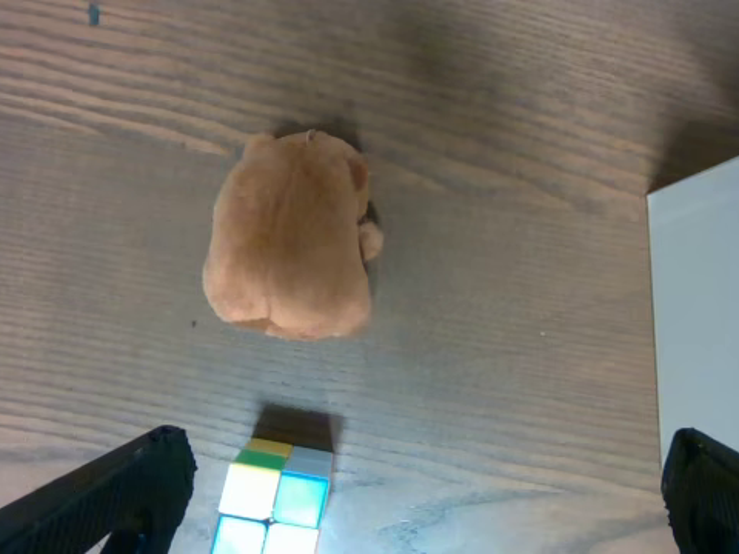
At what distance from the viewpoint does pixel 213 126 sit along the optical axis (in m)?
0.319

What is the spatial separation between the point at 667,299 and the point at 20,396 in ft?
1.283

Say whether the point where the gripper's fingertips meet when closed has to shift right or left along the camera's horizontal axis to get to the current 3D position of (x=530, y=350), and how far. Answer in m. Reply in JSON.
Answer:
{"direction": "right", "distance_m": 0.094}

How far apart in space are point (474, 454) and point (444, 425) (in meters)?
0.027

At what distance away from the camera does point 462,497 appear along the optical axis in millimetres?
306

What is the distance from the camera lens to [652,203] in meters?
0.313

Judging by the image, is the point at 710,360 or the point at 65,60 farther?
the point at 65,60

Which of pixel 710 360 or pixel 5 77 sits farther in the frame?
pixel 5 77

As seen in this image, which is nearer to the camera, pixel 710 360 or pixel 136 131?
pixel 710 360

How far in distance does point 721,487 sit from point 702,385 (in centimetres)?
23.9

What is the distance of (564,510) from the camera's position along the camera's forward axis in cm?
30.6

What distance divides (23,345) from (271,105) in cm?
20.1

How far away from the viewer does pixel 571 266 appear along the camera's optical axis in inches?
12.48

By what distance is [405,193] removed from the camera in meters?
0.318

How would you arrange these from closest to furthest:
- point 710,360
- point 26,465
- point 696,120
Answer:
point 710,360 → point 26,465 → point 696,120

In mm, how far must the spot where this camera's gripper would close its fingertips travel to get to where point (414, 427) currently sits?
222

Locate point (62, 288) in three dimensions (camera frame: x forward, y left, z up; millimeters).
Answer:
(310, 178, -7)

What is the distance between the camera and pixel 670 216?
0.961ft

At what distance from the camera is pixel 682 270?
0.926 feet

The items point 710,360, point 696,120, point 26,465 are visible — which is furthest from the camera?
point 696,120

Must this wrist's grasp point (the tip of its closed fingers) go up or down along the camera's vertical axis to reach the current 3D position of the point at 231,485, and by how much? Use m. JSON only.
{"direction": "down", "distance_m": 0.072}

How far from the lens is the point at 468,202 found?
12.55 inches

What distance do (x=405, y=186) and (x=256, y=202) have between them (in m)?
0.116

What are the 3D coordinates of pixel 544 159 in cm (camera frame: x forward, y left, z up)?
(32.2, -11.6, 7.8)

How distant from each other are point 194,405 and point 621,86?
1.132ft

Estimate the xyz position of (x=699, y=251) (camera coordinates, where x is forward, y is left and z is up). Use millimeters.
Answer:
(266, -188, 15)

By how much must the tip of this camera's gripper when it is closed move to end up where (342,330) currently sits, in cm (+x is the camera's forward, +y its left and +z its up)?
(17.0, 2.3, 0.6)
